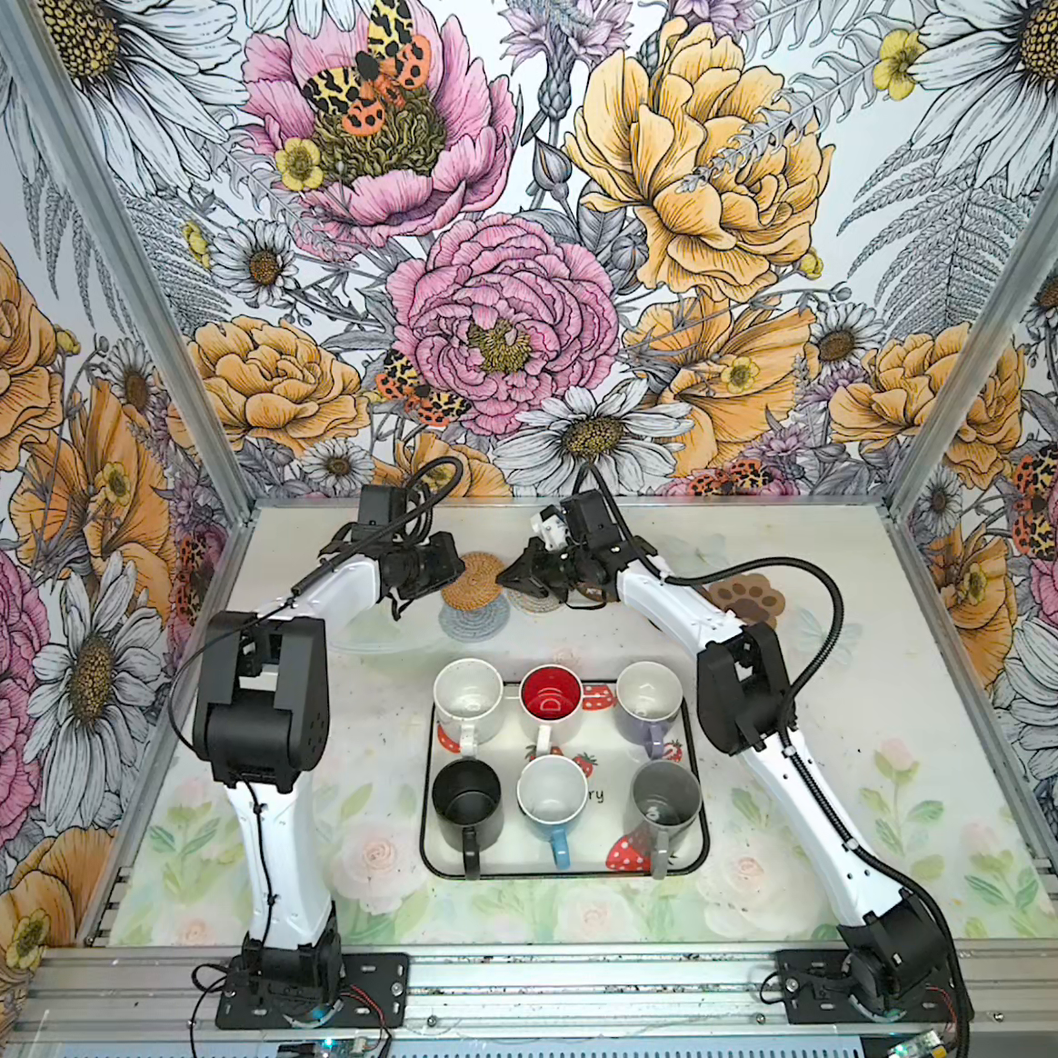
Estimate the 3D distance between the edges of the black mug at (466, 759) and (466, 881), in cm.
13.3
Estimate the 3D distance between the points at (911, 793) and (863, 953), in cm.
29.6
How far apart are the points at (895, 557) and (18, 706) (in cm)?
126.1
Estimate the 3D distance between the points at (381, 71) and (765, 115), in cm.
45.4
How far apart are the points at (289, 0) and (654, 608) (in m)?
0.784
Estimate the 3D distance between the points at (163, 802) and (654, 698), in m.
0.664
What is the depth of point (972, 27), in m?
0.766
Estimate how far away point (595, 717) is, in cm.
96.8
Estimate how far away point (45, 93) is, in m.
0.769
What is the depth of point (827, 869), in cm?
70.1
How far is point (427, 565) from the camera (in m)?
0.913
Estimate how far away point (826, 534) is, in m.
1.222
